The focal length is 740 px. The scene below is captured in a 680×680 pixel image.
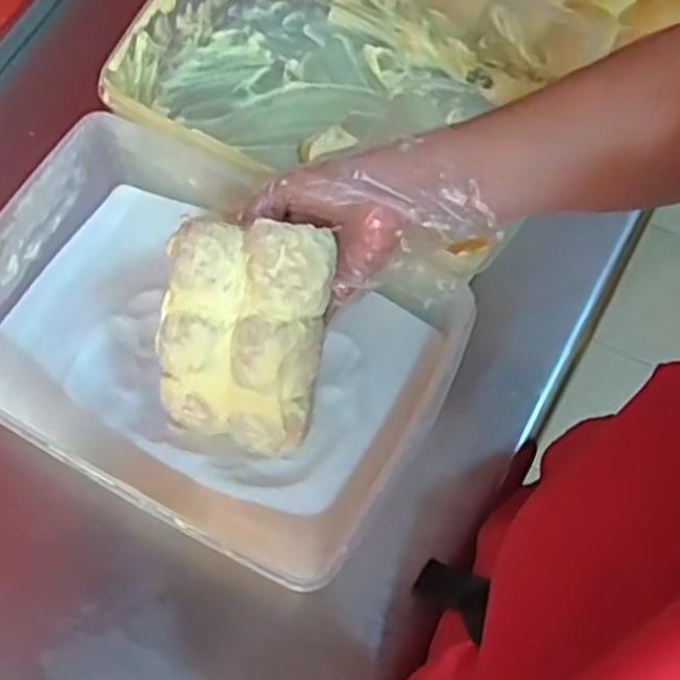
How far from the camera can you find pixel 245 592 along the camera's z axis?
52.4cm

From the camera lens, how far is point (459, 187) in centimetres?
47.2

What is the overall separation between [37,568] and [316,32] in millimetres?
542

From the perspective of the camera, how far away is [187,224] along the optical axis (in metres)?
0.483

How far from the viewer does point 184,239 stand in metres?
0.475

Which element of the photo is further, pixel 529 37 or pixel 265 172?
pixel 529 37

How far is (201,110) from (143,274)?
0.629 ft

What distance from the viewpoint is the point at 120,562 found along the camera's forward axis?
0.518m

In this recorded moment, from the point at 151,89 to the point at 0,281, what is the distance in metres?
0.229

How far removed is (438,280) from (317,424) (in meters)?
0.132

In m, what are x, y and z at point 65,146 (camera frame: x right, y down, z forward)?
(-0.214, -0.147, 0.573)

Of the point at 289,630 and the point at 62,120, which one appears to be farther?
the point at 62,120

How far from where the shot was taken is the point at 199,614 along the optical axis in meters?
0.513

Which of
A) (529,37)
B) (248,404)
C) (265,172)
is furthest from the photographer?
(529,37)

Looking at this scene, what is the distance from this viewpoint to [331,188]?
482 millimetres

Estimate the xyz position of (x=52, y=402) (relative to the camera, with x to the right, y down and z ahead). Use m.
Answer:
(-0.211, 0.045, 0.517)

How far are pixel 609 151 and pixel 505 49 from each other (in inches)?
11.67

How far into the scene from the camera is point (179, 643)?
1.640ft

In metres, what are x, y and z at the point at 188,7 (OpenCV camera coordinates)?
(-0.136, -0.283, 0.675)

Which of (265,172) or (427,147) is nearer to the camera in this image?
(427,147)

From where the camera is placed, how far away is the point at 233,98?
0.702 m

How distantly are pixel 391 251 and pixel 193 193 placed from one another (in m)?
0.195

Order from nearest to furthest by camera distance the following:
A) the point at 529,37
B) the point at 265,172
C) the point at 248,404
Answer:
the point at 248,404
the point at 265,172
the point at 529,37
